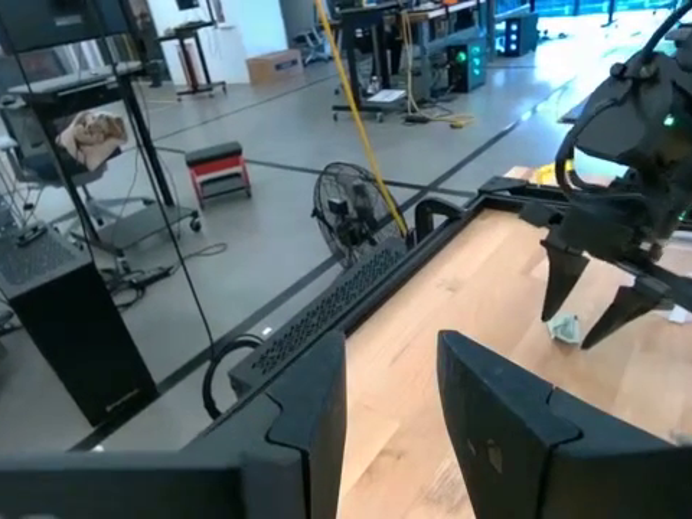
- the spot at pixel [454, 376] distance from lens: 0.09 meters
- measured depth of the spot at pixel [444, 67]: 4.94 meters
- farther object (the spot at pixel [124, 253] | the spot at pixel [212, 313]): The spot at pixel [124, 253]
